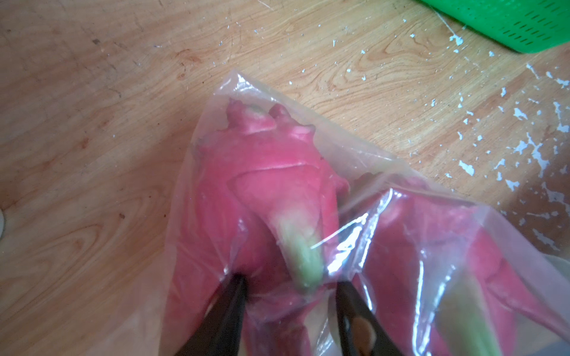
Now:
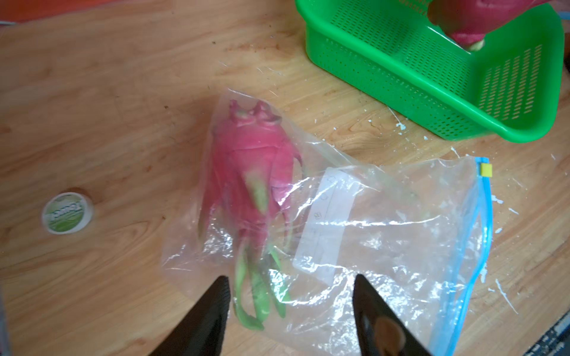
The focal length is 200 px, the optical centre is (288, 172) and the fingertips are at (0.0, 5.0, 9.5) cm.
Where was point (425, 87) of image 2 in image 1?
out of view
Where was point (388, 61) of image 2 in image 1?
out of view
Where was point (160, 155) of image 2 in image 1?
[98, 119]
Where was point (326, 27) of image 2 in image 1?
out of view
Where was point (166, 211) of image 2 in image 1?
[124, 206]
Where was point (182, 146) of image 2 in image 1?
[133, 102]
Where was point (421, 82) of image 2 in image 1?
out of view
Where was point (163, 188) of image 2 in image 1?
[112, 171]
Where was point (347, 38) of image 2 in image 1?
out of view
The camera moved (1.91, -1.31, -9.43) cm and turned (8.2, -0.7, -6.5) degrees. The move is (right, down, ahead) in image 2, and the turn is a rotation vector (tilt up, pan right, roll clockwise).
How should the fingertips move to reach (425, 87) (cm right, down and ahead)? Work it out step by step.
In image 1: out of view, so can't triangulate
Depth by eye ≈ 24.5 cm
Right of the camera ≈ 16.8 cm
Down from the camera ≈ -9.7 cm
Offset = (right, down, depth) - fingertips = (16.8, -9.7, 24.5) - (0.0, 5.0, 9.5) = (16.8, -14.7, 15.0) cm
If I closed now, would that point be between the fingertips? no
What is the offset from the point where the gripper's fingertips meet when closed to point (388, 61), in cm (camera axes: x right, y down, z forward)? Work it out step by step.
In image 1: out of view, so can't triangulate
Depth by eye ≈ 24.2 cm
Right of the camera ≈ 12.1 cm
Down from the camera ≈ -12.6 cm
Offset = (right, down, depth) - fingertips = (12.1, -12.6, 24.2) - (0.0, 5.0, 9.5) = (12.1, -17.6, 14.7) cm
If I closed now, would that point be between the fingertips? no
